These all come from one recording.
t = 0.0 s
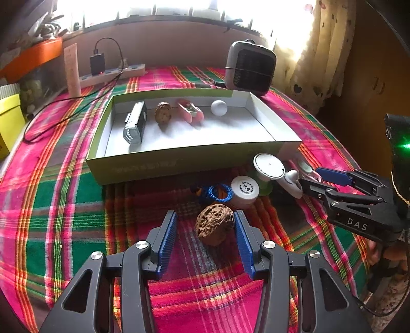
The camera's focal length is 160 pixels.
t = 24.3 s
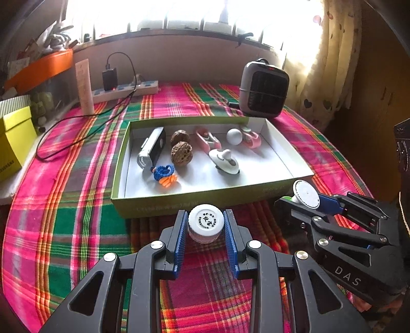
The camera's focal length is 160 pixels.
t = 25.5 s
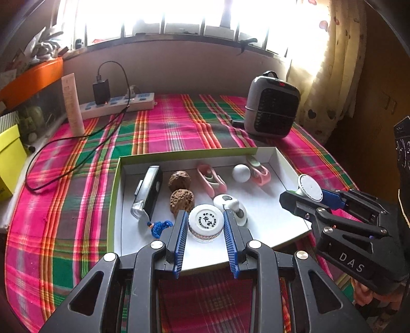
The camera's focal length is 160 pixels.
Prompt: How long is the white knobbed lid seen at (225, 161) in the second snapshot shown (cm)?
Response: The estimate for the length of the white knobbed lid seen at (225, 161) in the second snapshot shown is 3.7 cm.

